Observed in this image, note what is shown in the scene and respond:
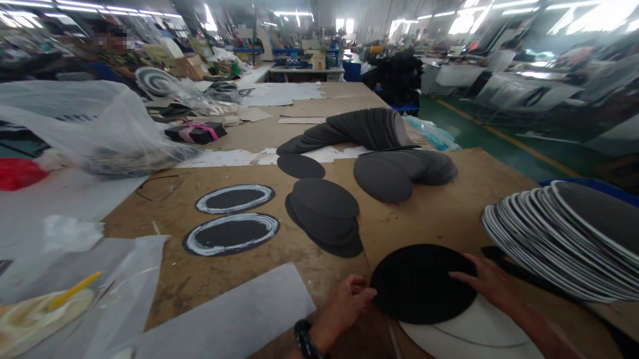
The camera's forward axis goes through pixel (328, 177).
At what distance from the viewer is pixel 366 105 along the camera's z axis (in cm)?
117.9

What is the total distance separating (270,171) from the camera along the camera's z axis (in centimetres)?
62.6

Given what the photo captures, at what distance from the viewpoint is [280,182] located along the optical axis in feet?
1.89

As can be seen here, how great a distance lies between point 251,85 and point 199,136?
1.14 metres

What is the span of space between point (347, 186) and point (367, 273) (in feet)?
1.05

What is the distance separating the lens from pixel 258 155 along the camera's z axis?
0.70 metres

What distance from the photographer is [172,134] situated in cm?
72.5

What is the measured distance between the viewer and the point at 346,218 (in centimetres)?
44.4

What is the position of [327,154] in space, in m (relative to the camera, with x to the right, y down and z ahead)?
(-0.005, -0.138, 0.700)

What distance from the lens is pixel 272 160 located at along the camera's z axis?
673 mm

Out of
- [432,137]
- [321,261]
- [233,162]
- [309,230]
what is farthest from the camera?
[432,137]

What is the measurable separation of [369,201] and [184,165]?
75.6 cm

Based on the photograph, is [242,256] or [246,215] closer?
[242,256]

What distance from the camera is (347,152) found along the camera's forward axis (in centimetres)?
71.2

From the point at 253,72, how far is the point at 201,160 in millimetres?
2018

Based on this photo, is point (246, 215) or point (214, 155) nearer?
point (246, 215)

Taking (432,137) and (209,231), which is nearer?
(209,231)

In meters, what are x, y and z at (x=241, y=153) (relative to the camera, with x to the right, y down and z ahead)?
(-0.397, -0.143, 0.711)

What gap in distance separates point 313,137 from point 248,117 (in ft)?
1.87

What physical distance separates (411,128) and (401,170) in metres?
0.59

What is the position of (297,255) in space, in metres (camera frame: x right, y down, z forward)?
(-0.079, 0.259, 0.388)

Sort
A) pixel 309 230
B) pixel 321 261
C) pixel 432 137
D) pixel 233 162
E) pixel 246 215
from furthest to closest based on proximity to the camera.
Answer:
1. pixel 432 137
2. pixel 233 162
3. pixel 246 215
4. pixel 309 230
5. pixel 321 261

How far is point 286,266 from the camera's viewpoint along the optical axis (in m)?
0.37
